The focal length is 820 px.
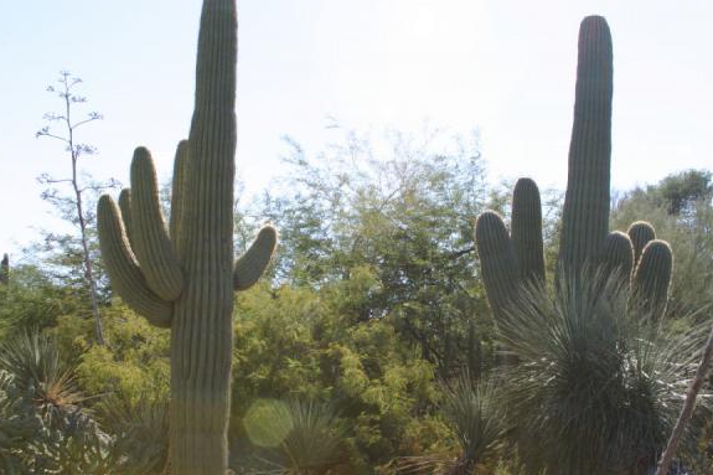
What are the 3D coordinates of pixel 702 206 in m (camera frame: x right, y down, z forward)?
(7.61, -0.67, 18.54)

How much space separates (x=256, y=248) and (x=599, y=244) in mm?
3347

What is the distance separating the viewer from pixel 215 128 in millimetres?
7565

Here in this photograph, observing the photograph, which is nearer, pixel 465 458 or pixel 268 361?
pixel 465 458

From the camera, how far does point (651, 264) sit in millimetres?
8100

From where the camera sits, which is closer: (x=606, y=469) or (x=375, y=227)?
(x=606, y=469)

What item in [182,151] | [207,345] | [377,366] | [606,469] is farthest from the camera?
[377,366]

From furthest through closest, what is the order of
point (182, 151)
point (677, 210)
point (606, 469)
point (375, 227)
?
1. point (677, 210)
2. point (375, 227)
3. point (182, 151)
4. point (606, 469)

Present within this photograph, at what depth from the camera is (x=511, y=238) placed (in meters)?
8.54

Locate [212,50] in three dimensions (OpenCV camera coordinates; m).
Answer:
(-1.34, -1.74, 7.68)

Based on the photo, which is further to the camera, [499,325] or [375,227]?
[375,227]

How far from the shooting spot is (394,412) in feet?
30.0

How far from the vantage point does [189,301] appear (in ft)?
24.0

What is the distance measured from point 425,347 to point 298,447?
181 inches

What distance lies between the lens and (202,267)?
24.1 ft

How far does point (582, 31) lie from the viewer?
879cm

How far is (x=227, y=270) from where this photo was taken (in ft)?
24.6

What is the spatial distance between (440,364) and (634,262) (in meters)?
4.42

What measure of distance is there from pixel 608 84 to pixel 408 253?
5.51 meters

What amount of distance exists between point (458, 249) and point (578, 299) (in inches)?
285

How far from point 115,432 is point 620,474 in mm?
4981

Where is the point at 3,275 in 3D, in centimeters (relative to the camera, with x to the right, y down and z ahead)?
(-872, 94, 1994)

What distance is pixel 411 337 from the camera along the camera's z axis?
1230 cm
